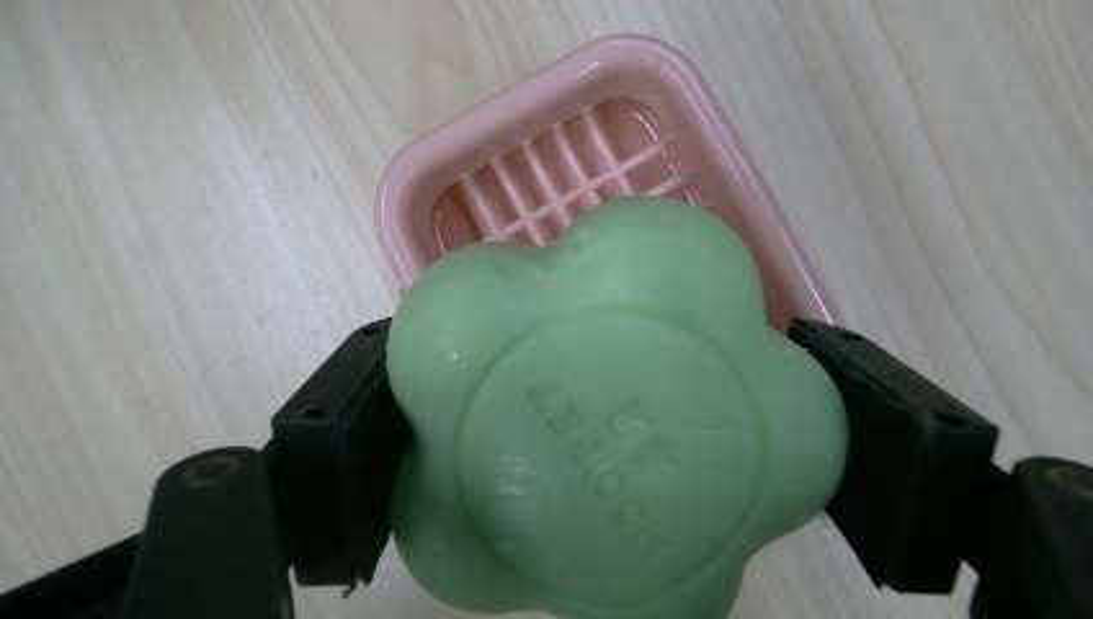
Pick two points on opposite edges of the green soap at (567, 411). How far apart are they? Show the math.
True span: about 5.8 cm
Edge pixels: (408, 416), (840, 403)
Span in pixels = sqrt((840 - 408)^2 + (416 - 403)^2) = 432 px
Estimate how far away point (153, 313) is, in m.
0.17
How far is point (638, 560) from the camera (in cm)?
7.0
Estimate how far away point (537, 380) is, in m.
0.07
